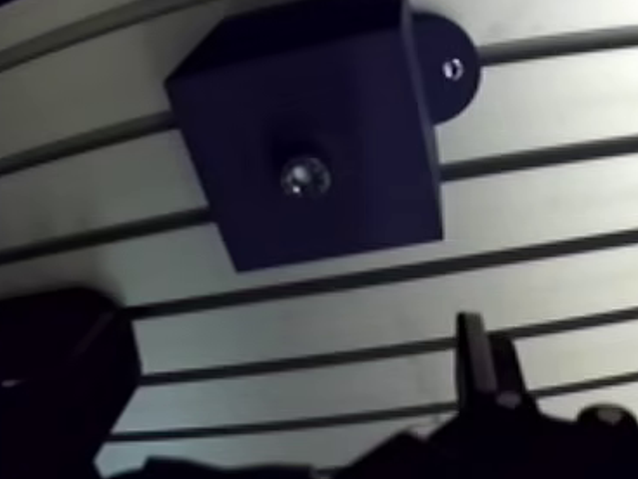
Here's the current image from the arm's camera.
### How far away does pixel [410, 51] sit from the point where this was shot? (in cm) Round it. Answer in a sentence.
It's 19 cm away.

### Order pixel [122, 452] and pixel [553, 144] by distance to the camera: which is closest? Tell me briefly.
Pixel [553, 144].

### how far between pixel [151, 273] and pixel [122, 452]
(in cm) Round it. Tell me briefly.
17 cm

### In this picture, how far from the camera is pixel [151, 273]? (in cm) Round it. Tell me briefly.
Depth: 34 cm.

